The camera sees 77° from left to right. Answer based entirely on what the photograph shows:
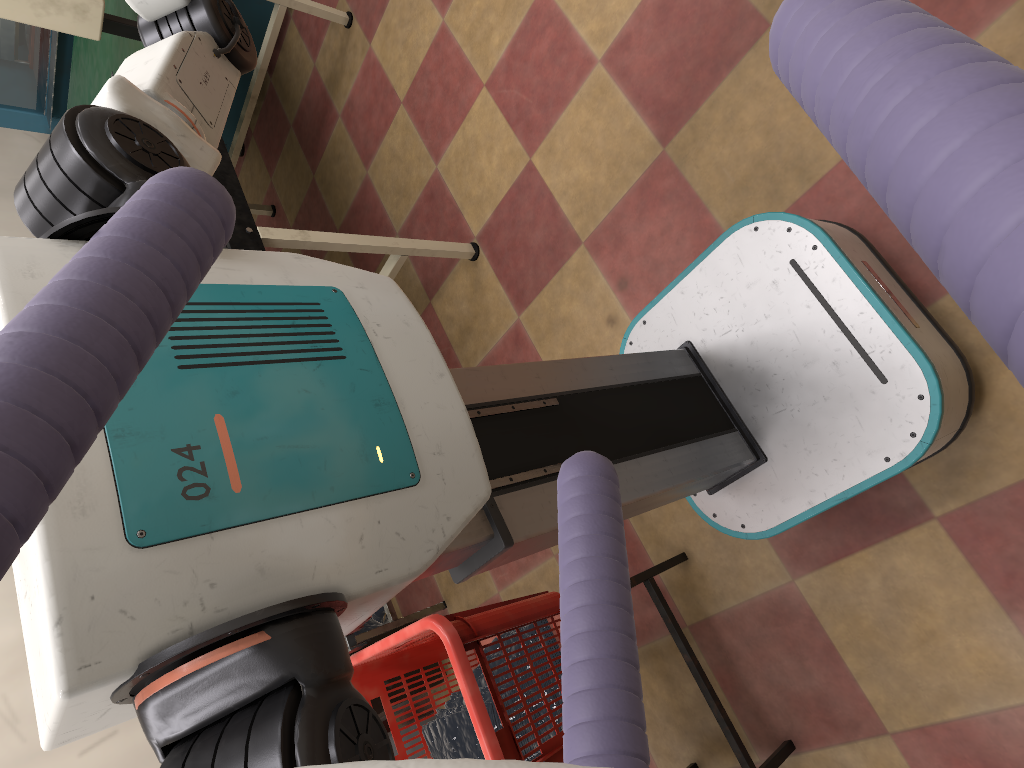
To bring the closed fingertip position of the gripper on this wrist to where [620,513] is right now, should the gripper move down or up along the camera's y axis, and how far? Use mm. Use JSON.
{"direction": "down", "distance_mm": 59}

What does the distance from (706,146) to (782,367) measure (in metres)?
0.616

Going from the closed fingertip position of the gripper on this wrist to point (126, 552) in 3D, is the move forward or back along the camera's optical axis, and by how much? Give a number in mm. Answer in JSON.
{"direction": "forward", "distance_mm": 208}

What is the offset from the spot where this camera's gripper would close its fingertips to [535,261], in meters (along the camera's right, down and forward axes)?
(0.066, -0.332, 1.732)

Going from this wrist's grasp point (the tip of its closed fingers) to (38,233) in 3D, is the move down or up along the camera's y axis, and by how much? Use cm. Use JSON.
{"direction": "up", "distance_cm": 9.4}

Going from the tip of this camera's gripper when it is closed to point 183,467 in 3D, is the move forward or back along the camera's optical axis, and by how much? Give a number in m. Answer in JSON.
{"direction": "forward", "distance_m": 0.240}

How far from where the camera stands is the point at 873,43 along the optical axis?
7.4 cm

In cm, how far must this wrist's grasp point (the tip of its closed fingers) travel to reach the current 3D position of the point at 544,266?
173.8

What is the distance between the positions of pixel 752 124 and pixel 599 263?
495 millimetres

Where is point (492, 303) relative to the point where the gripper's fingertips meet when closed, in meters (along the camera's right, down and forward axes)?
(-0.064, -0.229, 1.887)

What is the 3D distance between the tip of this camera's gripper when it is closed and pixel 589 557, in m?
0.069

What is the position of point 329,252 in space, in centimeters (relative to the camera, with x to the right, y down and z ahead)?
(-79.3, -57.2, 278.0)

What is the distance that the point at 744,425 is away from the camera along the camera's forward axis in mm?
1152

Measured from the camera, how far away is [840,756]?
1341mm

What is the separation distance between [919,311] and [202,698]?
1162mm

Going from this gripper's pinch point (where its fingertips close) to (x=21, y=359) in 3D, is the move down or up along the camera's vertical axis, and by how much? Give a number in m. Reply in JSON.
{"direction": "down", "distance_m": 0.023}

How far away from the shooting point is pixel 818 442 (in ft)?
3.492

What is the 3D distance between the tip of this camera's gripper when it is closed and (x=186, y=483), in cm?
31.8

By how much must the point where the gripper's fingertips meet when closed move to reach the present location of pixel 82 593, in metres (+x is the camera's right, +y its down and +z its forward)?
(-0.224, 0.134, 0.190)

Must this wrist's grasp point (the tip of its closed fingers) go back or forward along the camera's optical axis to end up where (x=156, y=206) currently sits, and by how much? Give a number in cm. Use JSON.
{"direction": "back", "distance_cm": 3.0}
